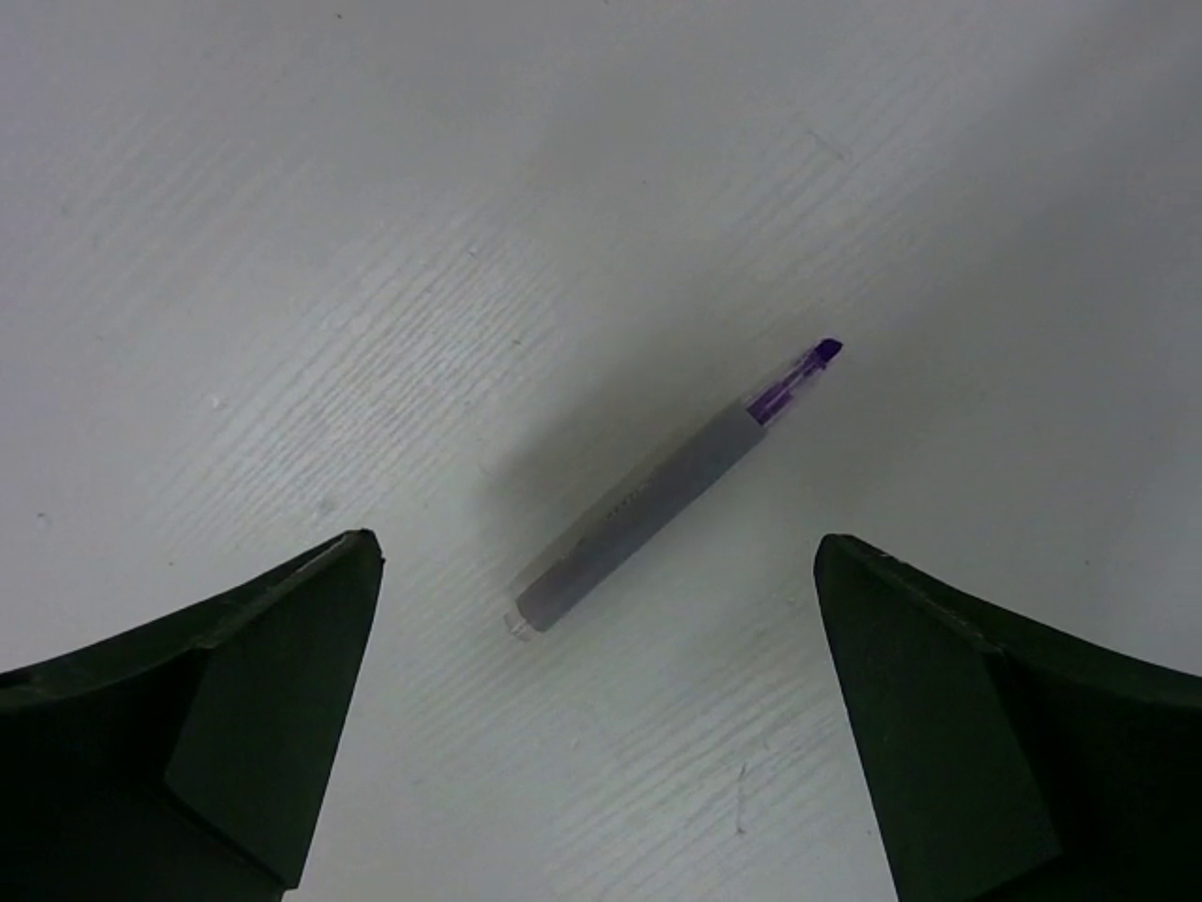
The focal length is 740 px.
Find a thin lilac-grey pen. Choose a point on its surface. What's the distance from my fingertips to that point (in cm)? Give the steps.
Where the fingertips would meet: at (594, 551), depth ~ 14.9 cm
Thin lilac-grey pen: at (678, 480), depth ~ 18.4 cm
Ahead = object depth - fingertip depth = 18.4 - 14.9 = 3.5 cm
Right of the fingertips ~ 2.1 cm
Down from the fingertips ~ -1.3 cm
Total distance = sqrt(ahead**2 + right**2 + down**2) = sqrt(3.5**2 + 2.1**2 + (-1.3)**2) = 4.3 cm
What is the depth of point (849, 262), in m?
0.171
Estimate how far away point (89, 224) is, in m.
0.189
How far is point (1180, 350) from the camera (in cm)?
16.7
